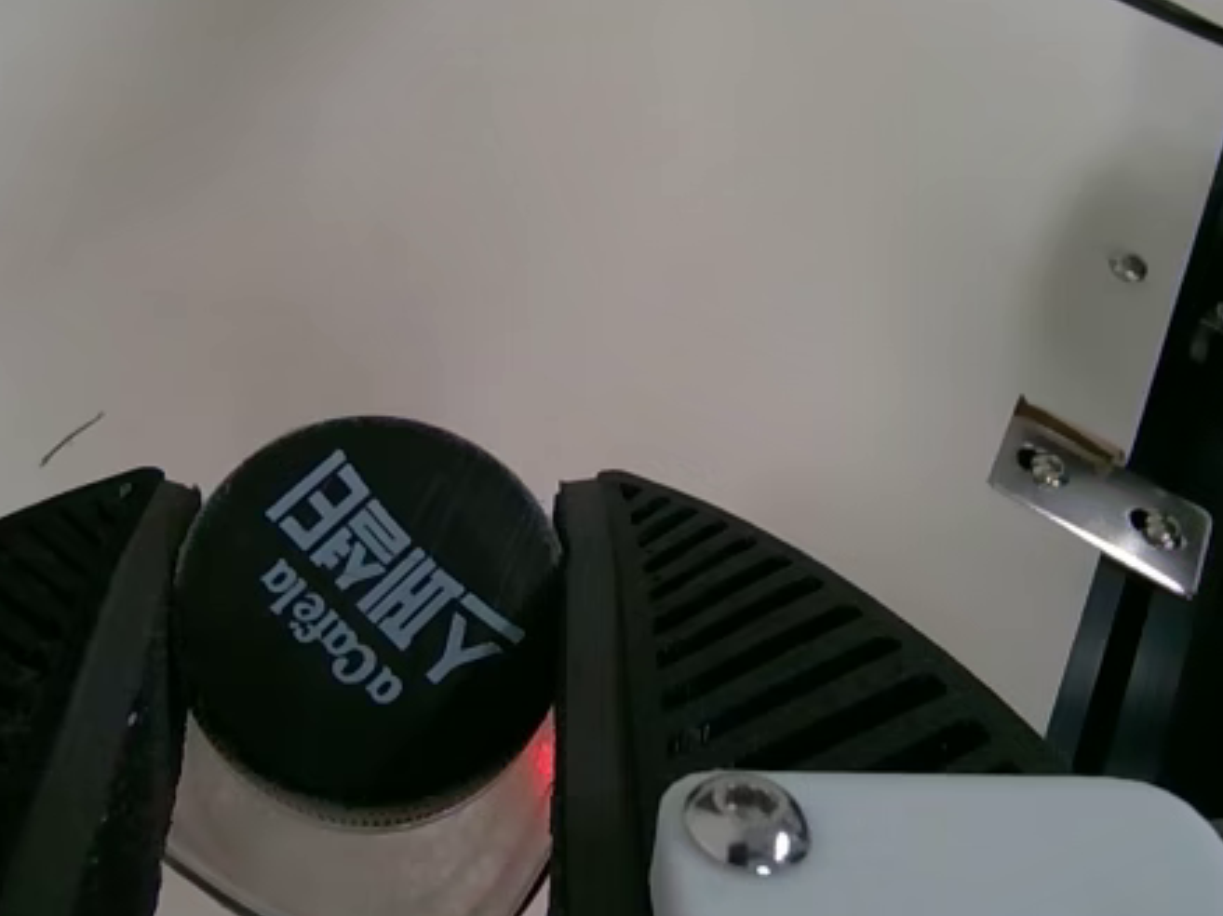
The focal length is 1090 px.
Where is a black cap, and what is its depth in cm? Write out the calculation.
Location: (364, 576)
Opposite edges: (367, 417), (367, 816)
Apparent size = 816 − 417 = 399 px
Physical size ≈ 4.0 cm
Depth = focal length × physical size ÷ apparent size = 1090 × 4.0 ÷ 399 = 10.9 cm
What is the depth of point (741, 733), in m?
0.084
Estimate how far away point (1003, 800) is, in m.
0.069
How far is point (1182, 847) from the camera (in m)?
0.065
